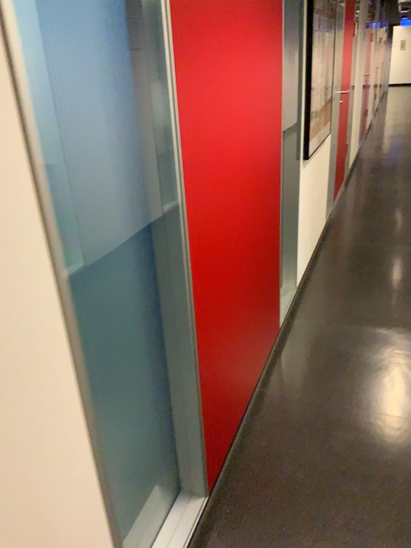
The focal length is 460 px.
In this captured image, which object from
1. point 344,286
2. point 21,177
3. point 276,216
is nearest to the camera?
point 21,177

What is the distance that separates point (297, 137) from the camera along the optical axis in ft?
7.87

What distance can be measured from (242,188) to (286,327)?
1.19m

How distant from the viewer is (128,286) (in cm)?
111

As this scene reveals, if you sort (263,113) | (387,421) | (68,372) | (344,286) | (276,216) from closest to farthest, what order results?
(68,372) < (263,113) < (387,421) < (276,216) < (344,286)

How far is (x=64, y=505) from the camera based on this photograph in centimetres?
75

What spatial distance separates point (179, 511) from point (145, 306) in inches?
28.0

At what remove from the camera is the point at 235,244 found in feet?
5.09

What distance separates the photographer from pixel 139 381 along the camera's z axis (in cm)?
120

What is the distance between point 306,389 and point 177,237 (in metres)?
1.25

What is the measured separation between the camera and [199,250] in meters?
1.22

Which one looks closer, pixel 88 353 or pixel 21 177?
pixel 21 177

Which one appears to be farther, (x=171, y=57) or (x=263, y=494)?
(x=263, y=494)

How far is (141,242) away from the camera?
3.72 feet

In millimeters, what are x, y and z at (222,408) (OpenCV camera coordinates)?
(65, 505, 1640)

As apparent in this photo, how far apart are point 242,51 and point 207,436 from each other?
1209mm

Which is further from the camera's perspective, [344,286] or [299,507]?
[344,286]

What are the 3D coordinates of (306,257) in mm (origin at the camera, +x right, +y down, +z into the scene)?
(698, -76, 3143)

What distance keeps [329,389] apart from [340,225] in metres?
2.34

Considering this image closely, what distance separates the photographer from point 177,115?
102 cm

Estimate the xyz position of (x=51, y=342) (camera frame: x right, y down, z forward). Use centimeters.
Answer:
(-23, 11, 68)

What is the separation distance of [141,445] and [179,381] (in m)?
0.20

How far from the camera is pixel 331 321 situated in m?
2.58
